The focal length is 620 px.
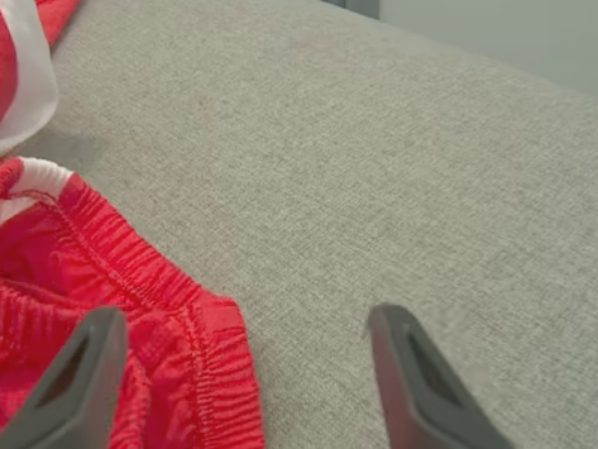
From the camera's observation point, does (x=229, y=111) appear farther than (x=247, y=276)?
Yes

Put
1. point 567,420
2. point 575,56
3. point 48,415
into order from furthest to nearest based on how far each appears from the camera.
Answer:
point 575,56 → point 567,420 → point 48,415

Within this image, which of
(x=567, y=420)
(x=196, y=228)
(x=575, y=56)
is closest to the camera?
(x=567, y=420)

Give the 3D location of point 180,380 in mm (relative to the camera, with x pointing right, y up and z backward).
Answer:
(-31, -41, -159)

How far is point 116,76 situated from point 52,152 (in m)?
0.05

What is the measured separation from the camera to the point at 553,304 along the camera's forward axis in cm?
18.1

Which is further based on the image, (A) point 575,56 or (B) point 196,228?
(A) point 575,56

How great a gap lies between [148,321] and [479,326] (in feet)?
0.30

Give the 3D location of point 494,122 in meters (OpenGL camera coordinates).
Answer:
(0.069, 0.036, -0.236)

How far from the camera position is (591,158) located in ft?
0.73

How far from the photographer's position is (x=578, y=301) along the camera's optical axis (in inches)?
7.14

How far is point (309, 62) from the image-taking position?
0.875 feet

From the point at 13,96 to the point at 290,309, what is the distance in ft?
0.37

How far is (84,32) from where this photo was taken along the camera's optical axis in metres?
0.29

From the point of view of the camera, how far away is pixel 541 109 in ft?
0.79

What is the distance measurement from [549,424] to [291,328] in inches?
2.71

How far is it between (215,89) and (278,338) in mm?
123

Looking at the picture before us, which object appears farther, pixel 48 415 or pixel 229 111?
pixel 229 111

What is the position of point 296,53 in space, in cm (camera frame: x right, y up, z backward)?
(-0.2, 7.2, -27.2)

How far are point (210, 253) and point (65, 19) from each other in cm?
17.9

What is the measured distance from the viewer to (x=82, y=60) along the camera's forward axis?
27.6cm

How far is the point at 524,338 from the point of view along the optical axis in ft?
0.57

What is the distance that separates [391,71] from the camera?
26.1 cm
